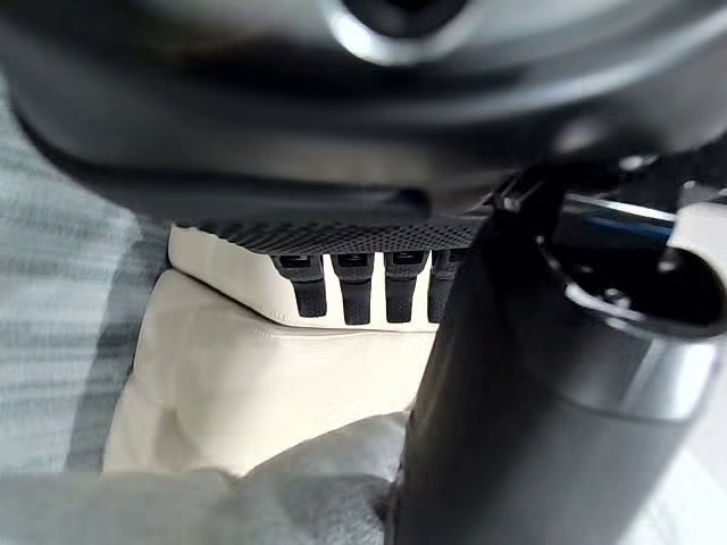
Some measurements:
[request] Can you tell me which is farther away, point column 449, row 518 or point column 156, row 527?
[reply] Of point column 449, row 518 and point column 156, row 527, the one with the larger depth is point column 156, row 527.
[request] At what distance from the camera does point column 445, row 392 appear? Give it in centimeters.
[reply] Point column 445, row 392 appears at a camera distance of 7.2 cm.
[request] i need the depth for point column 549, row 495
Give it in centimeters.
[reply] From the look of it, point column 549, row 495 is 6.5 cm from the camera.
[request] So how far is point column 549, row 495 from point column 445, row 392? Give it in centimeters.
[reply] As the crow flies, point column 549, row 495 to point column 445, row 392 is 2.6 cm.
